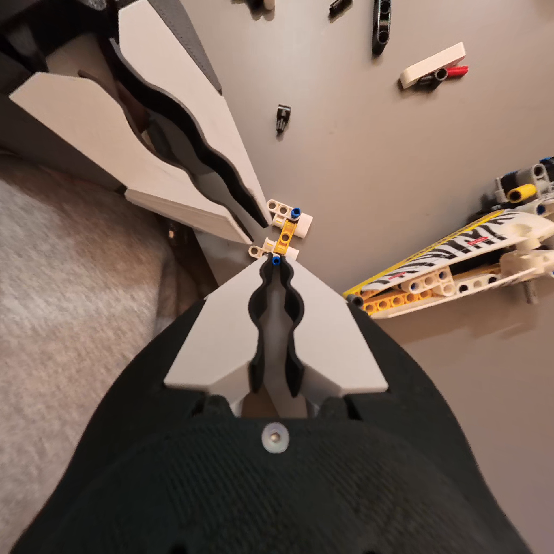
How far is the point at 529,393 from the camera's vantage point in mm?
174

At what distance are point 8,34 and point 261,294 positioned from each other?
12.0 centimetres

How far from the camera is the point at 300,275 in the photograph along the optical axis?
0.364ft

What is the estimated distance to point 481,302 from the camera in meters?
0.17

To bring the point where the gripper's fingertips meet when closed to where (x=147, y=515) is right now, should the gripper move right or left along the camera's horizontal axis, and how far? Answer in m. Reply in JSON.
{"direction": "left", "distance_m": 0.022}

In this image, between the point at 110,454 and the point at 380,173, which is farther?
the point at 380,173

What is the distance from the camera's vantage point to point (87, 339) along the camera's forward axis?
12.3 centimetres

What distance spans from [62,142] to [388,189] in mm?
171

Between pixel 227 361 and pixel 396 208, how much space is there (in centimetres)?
15.0

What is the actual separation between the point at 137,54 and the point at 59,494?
0.14 metres

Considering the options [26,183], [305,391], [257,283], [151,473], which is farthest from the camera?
[26,183]

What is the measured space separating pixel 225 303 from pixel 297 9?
7.39 inches

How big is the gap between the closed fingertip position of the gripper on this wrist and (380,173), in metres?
0.09

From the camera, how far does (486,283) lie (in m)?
0.12

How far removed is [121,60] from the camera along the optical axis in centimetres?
8.9

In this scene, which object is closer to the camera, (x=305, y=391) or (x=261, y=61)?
(x=305, y=391)

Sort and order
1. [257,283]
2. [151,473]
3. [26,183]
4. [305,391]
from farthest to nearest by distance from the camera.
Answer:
[26,183] > [257,283] > [305,391] > [151,473]

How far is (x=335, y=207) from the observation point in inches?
6.28

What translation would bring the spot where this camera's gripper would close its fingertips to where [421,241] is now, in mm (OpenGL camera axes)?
(101, 10, -9)

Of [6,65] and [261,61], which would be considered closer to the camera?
[6,65]

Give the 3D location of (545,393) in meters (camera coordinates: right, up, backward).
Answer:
(0.201, -0.087, -0.174)

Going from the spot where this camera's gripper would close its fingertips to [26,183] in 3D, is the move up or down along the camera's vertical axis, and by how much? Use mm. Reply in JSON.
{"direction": "up", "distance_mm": 37}

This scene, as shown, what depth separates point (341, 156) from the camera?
156 mm

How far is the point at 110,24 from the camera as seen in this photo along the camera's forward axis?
0.09 m

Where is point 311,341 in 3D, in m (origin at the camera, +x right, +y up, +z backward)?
(0.011, -0.021, -0.077)

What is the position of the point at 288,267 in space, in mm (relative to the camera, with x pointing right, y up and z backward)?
(6, 5, -119)

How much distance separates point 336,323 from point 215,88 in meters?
0.12
